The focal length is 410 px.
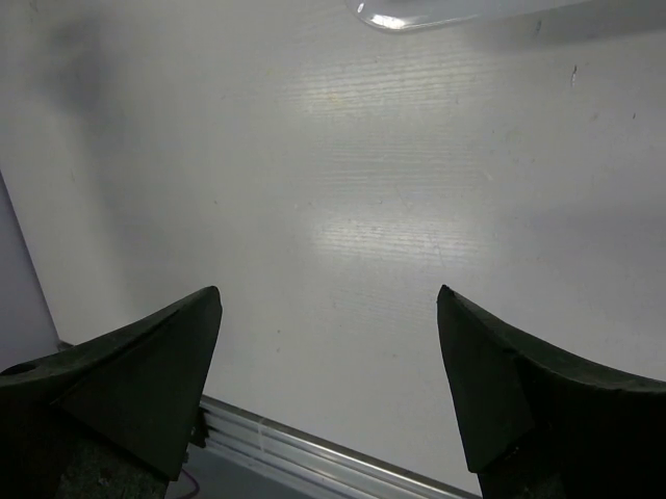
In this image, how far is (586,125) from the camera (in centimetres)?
25.4

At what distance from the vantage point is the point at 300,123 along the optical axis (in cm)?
35.8

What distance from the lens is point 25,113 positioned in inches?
22.86

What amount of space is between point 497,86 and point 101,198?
1.685 feet

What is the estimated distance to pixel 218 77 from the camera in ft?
1.270

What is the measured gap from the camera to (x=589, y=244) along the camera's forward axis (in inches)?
10.80

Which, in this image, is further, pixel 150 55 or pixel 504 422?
pixel 150 55

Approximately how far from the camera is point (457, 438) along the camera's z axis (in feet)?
1.251

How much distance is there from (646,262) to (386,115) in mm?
205

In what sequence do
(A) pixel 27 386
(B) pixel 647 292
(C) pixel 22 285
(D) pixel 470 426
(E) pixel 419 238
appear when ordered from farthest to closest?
1. (C) pixel 22 285
2. (E) pixel 419 238
3. (B) pixel 647 292
4. (D) pixel 470 426
5. (A) pixel 27 386

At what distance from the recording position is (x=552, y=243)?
28.7cm

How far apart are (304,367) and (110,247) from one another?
33.9 centimetres

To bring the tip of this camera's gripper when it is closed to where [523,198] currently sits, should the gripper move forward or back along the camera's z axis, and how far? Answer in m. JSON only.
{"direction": "forward", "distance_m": 0.137}

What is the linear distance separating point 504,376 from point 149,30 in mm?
469

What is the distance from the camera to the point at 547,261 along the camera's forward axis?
0.292 meters

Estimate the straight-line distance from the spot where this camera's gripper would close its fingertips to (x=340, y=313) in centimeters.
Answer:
25.8

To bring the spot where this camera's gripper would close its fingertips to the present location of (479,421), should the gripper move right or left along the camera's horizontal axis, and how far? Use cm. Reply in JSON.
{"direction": "right", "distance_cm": 4.0}

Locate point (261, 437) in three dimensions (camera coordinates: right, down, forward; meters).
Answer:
(-0.105, 0.251, 0.537)

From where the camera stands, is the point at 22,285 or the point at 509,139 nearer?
the point at 509,139

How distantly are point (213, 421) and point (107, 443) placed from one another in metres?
0.564

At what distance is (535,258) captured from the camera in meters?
0.295

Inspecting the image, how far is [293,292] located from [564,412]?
0.373 meters

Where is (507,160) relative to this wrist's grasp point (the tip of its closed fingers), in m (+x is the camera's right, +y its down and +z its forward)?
(0.121, -0.079, 0.135)

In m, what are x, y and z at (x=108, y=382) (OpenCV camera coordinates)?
(-0.046, 0.027, 0.080)

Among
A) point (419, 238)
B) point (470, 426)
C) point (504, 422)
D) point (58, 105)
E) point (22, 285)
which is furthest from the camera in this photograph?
point (22, 285)

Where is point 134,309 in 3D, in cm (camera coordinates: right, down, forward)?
(-30.4, 9.1, 59.8)

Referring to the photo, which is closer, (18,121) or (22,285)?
(18,121)
